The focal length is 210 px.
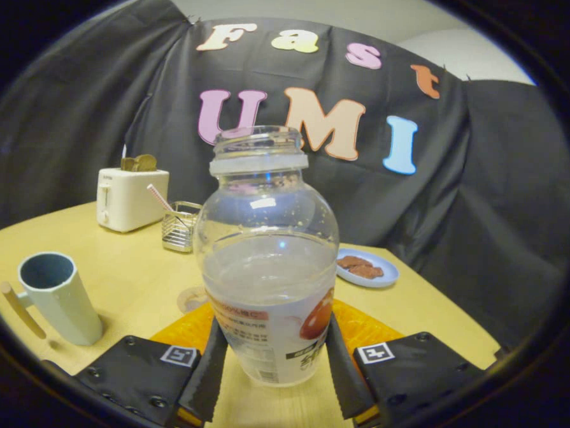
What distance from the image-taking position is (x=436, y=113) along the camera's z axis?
719 mm

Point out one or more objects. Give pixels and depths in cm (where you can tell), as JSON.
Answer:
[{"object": "blue plate", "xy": [388, 275], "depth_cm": 45.1}, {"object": "white toaster", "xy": [128, 199], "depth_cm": 38.8}, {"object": "wooden table", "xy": [134, 279], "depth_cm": 25.5}, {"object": "orange coaster", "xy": [360, 328], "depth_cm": 9.2}, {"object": "clear glass bottle", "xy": [269, 259]}, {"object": "pale cup", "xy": [58, 296]}]

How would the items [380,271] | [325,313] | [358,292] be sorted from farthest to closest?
[380,271] → [358,292] → [325,313]

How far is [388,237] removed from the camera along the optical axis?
2.624 ft

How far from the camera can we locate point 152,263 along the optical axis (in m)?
0.323

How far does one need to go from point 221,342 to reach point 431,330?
358 millimetres

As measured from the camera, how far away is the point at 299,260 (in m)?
0.078

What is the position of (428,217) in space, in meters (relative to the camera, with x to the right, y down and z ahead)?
(0.624, 0.016, 0.751)

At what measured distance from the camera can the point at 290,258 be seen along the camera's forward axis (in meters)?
0.077

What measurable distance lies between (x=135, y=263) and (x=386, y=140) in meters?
0.964

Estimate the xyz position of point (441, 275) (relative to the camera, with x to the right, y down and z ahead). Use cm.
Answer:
(74.0, 32.8, 73.6)

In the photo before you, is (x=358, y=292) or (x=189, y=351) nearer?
(x=189, y=351)

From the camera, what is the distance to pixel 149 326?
0.569ft

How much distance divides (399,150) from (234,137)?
89.3cm

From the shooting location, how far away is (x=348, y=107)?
74.4 centimetres

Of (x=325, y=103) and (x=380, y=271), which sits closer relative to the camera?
(x=380, y=271)

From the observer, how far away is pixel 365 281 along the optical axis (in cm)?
39.5

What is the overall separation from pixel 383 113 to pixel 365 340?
969 millimetres
